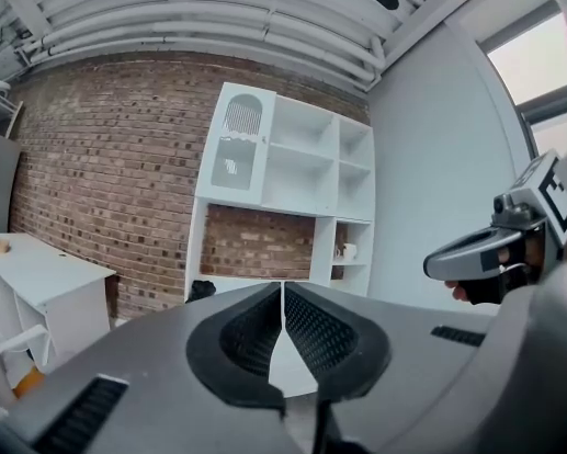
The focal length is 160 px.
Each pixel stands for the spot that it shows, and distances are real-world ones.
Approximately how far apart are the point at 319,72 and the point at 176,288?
7.110 feet

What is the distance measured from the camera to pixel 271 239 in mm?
1117

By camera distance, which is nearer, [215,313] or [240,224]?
[215,313]

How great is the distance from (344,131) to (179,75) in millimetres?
1391

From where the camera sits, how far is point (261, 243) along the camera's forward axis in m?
1.10

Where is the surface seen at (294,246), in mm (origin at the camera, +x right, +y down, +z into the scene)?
(77, 136, 1166)

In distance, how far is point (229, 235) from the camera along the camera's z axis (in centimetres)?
103.6

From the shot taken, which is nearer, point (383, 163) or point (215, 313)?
point (215, 313)

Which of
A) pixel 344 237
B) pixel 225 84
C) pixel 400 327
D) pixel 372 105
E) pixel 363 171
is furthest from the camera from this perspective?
pixel 372 105

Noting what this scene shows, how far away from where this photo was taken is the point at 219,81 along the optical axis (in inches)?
37.53

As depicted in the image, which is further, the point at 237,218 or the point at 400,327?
the point at 237,218

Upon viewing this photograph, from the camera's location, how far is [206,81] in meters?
0.92

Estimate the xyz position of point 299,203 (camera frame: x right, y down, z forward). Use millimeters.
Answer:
(109, -155, 1076)

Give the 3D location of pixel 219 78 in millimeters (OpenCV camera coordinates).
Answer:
(-515, -1165, 950)

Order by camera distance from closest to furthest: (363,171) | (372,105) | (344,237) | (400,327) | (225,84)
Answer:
(400,327)
(225,84)
(363,171)
(344,237)
(372,105)

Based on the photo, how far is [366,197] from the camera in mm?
1002

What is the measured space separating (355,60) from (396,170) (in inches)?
41.73

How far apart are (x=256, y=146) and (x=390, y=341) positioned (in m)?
0.83

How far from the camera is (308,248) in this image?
119.9 centimetres

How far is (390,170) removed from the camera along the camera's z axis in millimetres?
1206

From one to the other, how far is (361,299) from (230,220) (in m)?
1.03

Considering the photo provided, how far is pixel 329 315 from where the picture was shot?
0.07 meters

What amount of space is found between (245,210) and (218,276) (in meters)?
0.45
